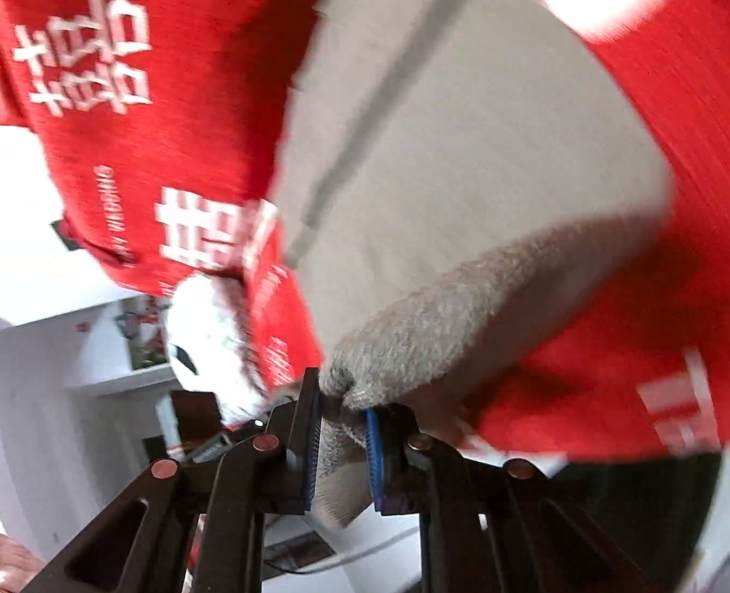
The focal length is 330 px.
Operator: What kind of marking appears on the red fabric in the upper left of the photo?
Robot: White characters and lettering
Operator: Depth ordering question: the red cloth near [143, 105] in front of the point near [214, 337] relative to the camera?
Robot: Yes.
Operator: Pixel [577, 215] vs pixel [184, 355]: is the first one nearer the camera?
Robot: Yes.
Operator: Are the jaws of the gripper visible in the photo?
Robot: Yes, they are visible.
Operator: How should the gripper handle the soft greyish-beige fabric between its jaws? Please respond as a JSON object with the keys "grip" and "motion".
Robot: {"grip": "firm enough to prevent the fabric from slipping", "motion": "slow and smooth, to avoid snagging or disturbing the surrounding fabric"}
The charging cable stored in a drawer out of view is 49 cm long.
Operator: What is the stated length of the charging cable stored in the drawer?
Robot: 49 cm
